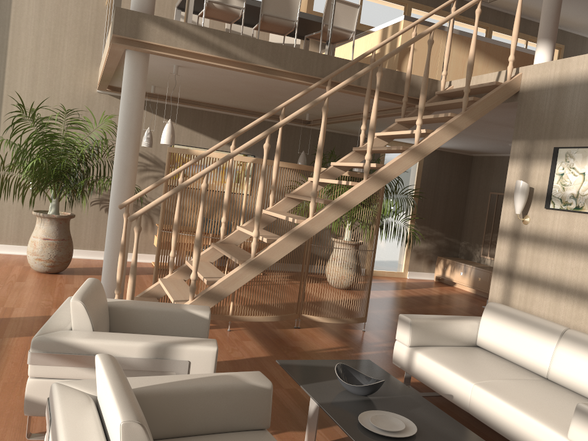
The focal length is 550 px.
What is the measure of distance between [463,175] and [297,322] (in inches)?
224

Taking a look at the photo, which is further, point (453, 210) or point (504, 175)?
point (453, 210)

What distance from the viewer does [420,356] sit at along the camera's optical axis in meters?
3.86

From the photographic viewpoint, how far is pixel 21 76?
731 centimetres

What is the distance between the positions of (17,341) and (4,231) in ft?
12.6

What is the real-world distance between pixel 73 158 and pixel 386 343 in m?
4.21

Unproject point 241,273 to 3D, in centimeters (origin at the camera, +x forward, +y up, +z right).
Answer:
(397, -39, -38)

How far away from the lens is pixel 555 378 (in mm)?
3513

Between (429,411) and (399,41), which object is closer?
(429,411)

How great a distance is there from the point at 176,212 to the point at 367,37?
413 cm

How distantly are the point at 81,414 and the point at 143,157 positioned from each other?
6.50 meters

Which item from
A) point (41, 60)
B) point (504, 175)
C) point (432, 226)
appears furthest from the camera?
point (432, 226)

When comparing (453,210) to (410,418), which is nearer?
(410,418)

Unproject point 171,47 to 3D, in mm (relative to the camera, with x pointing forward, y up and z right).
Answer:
(4639, 1472, -1041)

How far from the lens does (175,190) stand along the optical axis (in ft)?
12.3

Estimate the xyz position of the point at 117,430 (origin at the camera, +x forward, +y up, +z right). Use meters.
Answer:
(1.60, -0.61, -0.51)

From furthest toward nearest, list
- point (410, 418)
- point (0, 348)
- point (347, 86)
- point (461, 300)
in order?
point (461, 300), point (347, 86), point (0, 348), point (410, 418)

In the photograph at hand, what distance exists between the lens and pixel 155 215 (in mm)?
8162

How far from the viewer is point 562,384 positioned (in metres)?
3.46

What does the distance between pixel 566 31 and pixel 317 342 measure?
29.4 ft

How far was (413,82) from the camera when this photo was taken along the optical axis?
5.55 m

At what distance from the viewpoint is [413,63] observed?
6.68 m

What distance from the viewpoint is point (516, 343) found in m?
3.85
